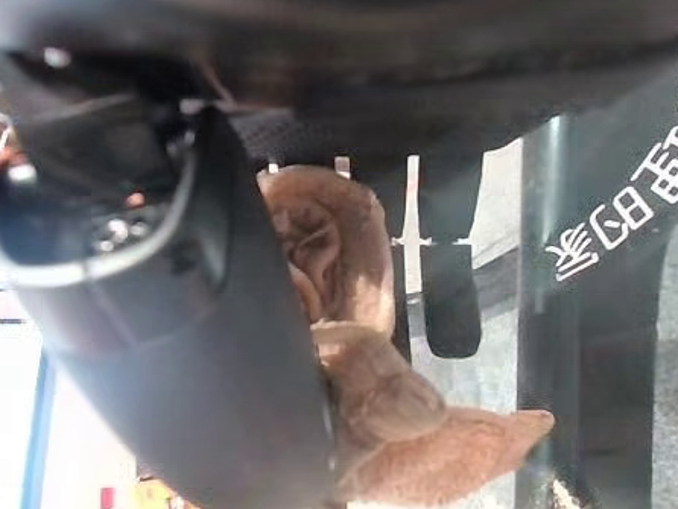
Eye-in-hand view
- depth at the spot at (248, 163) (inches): 2.5
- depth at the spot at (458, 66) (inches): 2.2
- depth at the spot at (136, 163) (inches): 2.2
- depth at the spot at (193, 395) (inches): 2.5
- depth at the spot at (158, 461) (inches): 2.8
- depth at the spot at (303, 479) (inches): 3.3
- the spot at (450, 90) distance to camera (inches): 2.4
